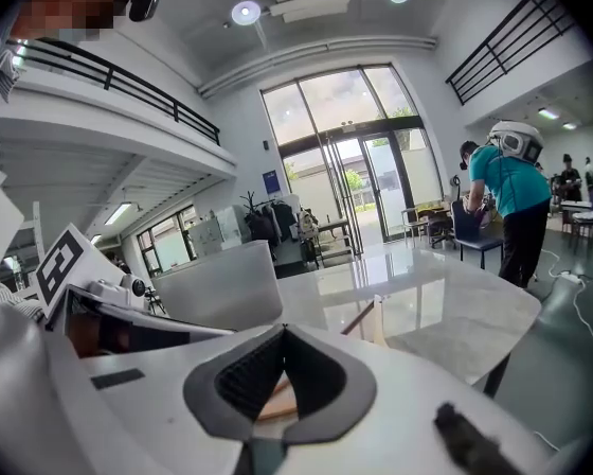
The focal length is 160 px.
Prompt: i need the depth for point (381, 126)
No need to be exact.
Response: Roughly 3.0 metres

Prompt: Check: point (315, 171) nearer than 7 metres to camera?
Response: Yes

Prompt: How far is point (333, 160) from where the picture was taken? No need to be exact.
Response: Roughly 2.9 metres

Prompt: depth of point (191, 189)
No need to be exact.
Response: Roughly 3.4 metres

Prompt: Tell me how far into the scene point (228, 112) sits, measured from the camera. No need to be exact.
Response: Roughly 3.1 metres

